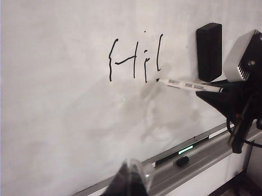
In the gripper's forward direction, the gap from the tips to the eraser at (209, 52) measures 34.7 cm.
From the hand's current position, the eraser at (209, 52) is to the right.
